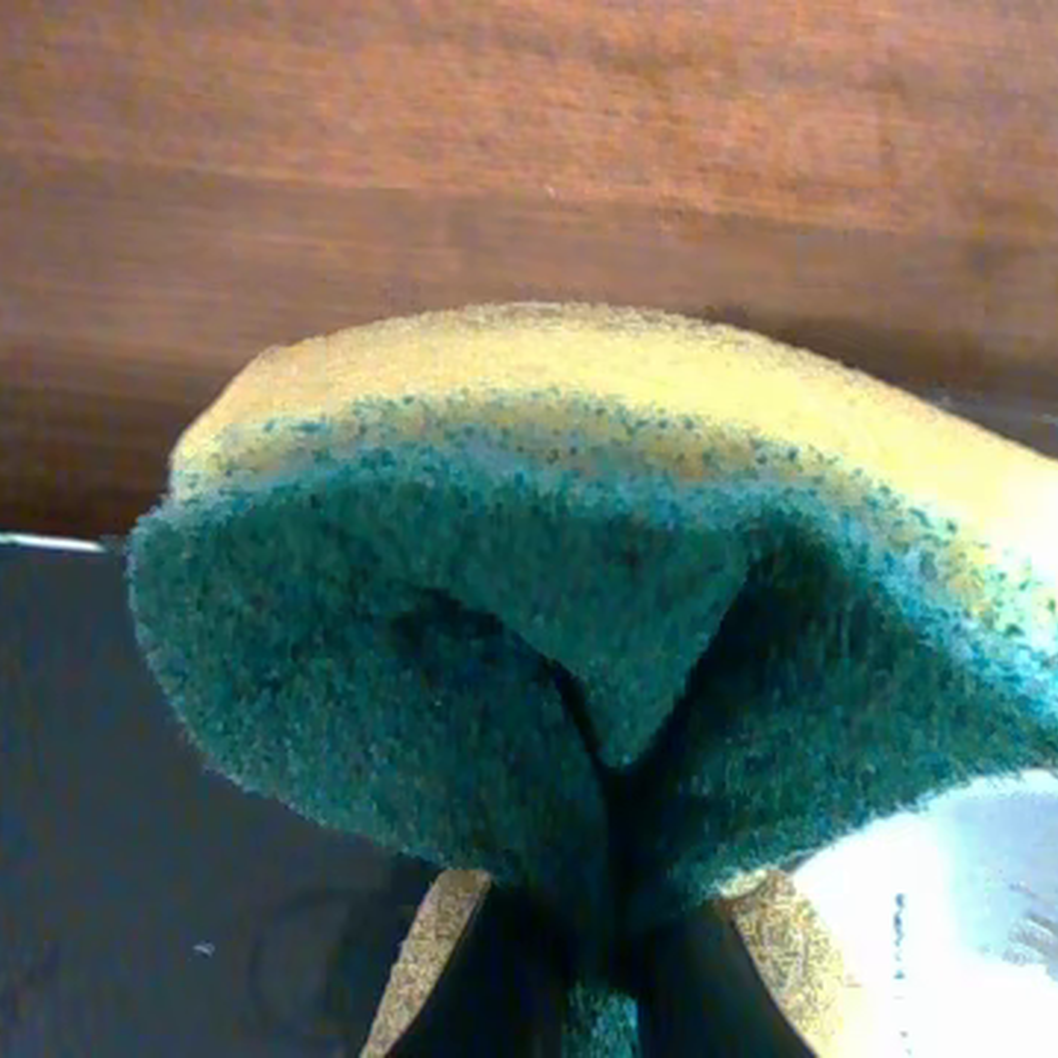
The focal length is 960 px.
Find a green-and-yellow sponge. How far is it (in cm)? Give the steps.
Location: (612, 601)
Endpoints: (190, 431), (965, 778)
Apparent size = √((965 - 190)² + (778 - 431)²) = 849 px
Physical size ≈ 5.6 cm
Distance = focal length · physical size / apparent size = 960 · 5.6 / 849 = 6.3 cm
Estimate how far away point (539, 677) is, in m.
0.074
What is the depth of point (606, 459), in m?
0.059
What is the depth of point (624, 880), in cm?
7.3
